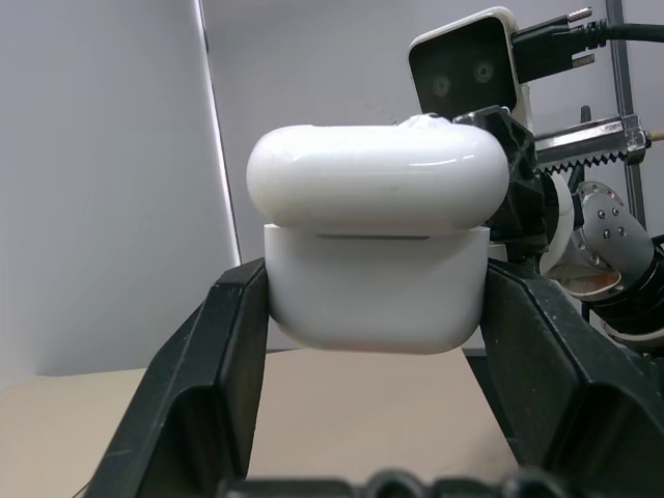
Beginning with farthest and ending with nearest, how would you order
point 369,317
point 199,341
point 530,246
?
point 530,246 > point 369,317 > point 199,341

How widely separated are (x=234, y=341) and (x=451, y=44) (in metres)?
0.158

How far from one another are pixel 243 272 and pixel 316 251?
0.017m

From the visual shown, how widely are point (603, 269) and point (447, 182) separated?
217 mm

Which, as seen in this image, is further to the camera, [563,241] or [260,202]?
[563,241]

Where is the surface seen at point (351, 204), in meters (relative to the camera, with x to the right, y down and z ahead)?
(0.003, -0.008, 0.075)

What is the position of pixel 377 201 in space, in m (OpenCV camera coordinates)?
(0.008, -0.009, 0.074)

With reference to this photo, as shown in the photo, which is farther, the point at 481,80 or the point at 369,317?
the point at 481,80

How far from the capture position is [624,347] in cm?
27.3

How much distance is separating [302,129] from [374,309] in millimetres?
41

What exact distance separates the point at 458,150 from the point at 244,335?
5.0 cm

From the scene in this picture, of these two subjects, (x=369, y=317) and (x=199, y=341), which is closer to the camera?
(x=199, y=341)

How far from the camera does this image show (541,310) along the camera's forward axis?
6.9 cm

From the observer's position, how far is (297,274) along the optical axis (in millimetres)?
90

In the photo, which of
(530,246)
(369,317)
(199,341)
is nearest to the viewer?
(199,341)

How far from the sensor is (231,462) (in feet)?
0.223

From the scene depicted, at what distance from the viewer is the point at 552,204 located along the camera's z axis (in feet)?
0.568

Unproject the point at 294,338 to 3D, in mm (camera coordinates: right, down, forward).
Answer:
(-9, 20, 95)

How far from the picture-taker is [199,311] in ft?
0.236

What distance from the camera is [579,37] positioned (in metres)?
0.160

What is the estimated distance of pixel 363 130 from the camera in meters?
0.077

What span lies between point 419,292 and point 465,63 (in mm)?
126

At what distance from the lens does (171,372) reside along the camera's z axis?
0.062 metres
